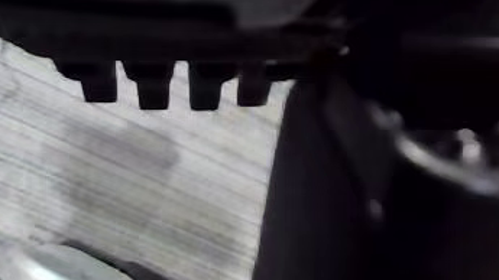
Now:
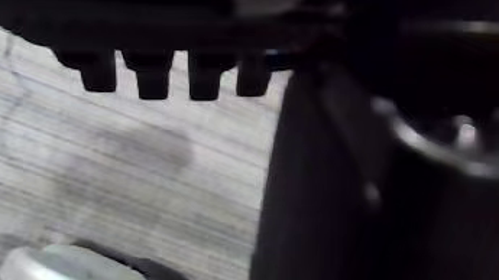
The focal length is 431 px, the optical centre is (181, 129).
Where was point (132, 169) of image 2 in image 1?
[125, 172]
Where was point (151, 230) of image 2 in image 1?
[140, 234]
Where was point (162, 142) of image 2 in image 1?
[157, 147]
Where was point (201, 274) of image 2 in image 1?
out of view
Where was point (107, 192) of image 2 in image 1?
[100, 194]
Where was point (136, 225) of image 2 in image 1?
[126, 228]
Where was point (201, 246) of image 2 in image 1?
[189, 252]
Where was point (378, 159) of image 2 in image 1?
on the gripper
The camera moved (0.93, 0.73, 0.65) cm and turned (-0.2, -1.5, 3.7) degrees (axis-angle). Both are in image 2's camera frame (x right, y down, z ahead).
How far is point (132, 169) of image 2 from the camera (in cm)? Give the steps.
Same point in image 1: (125, 172)
Lens distortion: small
Without the rotation = (125, 172) rotated by (0.2, 1.5, -3.7) degrees = (139, 174)
Shift in x = 139 - 132 = 7 px, too small to triangulate
Depth ~ 54.8 cm
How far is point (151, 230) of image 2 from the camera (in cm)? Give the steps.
Same point in image 1: (140, 234)
Lens distortion: small
Without the rotation = (140, 234) rotated by (0.2, 1.5, -3.7) degrees = (158, 234)
Shift in x = 158 - 151 = 7 px, too small to triangulate
Depth ~ 54.5 cm
